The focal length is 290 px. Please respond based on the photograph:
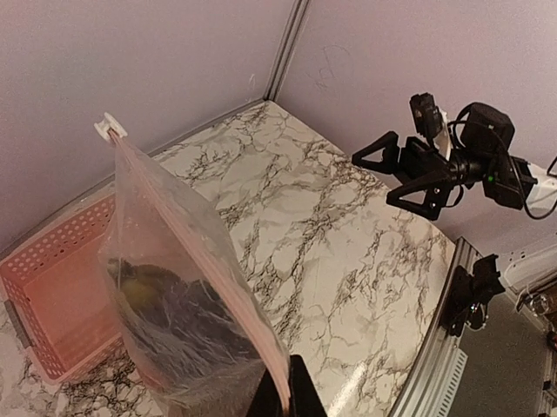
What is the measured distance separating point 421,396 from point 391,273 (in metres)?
0.275

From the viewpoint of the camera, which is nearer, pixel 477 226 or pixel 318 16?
pixel 318 16

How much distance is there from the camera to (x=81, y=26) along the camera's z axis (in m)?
0.293

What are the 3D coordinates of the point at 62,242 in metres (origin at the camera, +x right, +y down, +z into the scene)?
(-0.370, 0.048, 0.392)

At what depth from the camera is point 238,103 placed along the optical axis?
2.576 feet

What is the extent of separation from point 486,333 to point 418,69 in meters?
0.673

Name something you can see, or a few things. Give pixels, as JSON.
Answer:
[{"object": "zip strip", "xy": [204, 261]}]

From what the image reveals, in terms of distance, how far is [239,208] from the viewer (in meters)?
0.594

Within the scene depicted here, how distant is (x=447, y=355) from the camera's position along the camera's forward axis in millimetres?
518

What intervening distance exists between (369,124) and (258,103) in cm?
32.7

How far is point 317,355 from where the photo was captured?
1.509 feet

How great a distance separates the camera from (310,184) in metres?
0.689

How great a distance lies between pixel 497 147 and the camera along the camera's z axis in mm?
327

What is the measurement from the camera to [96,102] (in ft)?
1.348

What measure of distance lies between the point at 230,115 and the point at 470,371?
878 millimetres

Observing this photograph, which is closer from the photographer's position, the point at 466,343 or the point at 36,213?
the point at 36,213

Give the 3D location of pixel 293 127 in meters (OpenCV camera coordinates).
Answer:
(0.028, -0.246, 0.805)

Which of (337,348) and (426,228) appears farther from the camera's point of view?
(426,228)
